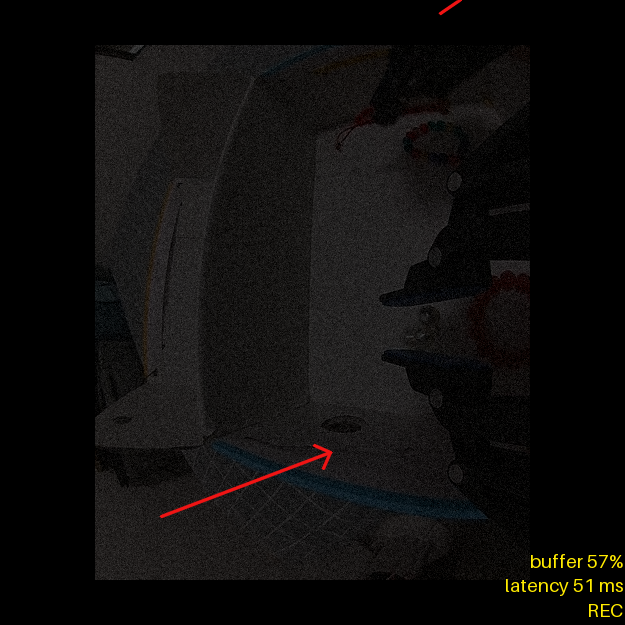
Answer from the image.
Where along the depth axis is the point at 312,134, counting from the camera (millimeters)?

249 millimetres.

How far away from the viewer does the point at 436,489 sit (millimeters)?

74 millimetres.

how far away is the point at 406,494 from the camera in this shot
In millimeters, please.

75 millimetres.

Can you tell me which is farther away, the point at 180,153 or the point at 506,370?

The point at 180,153.

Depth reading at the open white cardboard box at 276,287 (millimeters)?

200 millimetres.

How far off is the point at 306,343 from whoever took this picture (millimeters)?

232 millimetres.

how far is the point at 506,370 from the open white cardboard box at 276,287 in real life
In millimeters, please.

195 millimetres.

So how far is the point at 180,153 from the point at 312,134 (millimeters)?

206 millimetres.

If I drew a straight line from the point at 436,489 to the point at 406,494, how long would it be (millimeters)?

13 millimetres.

